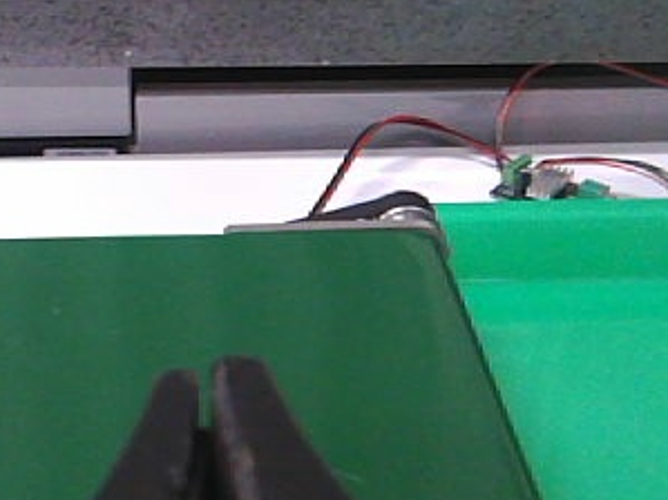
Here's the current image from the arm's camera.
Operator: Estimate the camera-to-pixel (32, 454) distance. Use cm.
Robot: 30.0 cm
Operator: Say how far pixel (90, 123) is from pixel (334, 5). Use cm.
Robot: 14.7 cm
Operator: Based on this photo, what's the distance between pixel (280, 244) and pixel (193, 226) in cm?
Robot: 14.4 cm
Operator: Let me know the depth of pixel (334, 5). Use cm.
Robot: 53.4 cm
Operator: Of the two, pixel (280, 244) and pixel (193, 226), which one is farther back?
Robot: pixel (193, 226)
